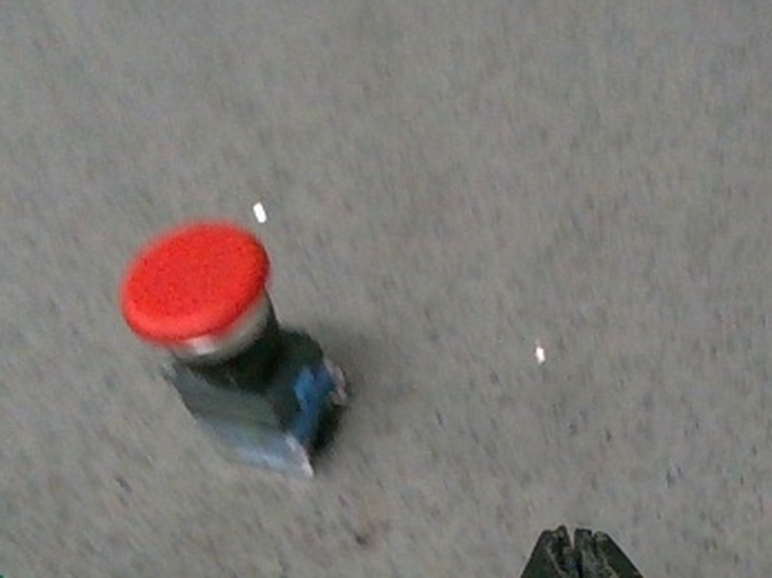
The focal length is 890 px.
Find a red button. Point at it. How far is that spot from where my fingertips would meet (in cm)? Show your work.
Where the fingertips would meet: at (539, 558), depth ~ 10.0 cm
Red button: at (199, 276), depth ~ 22.4 cm
Forward = object depth - fingertip depth = 22.4 - 10.0 = 12.4 cm
Right of the fingertips ~ -7.6 cm
Down from the fingertips ~ -4.3 cm
Distance = sqrt(forward**2 + right**2 + down**2) = sqrt(12.4**2 + (-7.6)**2 + (-4.3)**2) = 15.2 cm
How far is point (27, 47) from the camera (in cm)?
44.3
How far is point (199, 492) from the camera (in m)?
0.280
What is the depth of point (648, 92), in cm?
36.3
